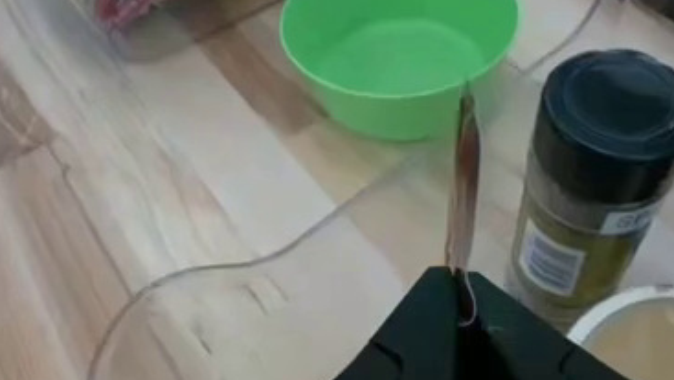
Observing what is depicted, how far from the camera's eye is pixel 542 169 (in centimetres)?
17.8

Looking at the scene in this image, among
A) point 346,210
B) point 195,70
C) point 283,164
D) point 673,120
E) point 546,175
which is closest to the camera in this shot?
point 673,120

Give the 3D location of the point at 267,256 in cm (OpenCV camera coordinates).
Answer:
(-3.1, 3.0, 27.7)

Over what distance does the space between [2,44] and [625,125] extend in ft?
1.26

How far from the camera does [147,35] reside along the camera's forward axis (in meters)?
0.37

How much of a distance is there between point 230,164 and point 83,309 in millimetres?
95

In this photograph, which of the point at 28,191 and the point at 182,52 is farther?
the point at 182,52

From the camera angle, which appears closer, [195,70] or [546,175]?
[546,175]

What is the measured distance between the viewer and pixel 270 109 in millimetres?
333

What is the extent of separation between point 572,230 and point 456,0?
0.19 meters

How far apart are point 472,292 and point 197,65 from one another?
0.30m

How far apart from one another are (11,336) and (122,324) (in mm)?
48

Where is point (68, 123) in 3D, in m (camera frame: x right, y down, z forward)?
(-0.148, -0.037, 0.348)

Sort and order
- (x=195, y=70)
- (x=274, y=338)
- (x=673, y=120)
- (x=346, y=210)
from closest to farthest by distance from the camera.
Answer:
(x=673, y=120), (x=274, y=338), (x=346, y=210), (x=195, y=70)

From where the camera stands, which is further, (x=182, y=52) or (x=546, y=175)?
(x=182, y=52)

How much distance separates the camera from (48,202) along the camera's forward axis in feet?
1.03

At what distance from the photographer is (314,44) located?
329 mm

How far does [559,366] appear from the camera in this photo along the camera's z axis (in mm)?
66

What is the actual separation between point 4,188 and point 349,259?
0.615ft

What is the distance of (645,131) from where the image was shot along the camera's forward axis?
15.4cm

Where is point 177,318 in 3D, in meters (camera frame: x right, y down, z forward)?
(-0.068, 0.056, 0.266)

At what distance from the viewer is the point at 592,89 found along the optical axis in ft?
0.54

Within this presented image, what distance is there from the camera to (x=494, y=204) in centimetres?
27.4
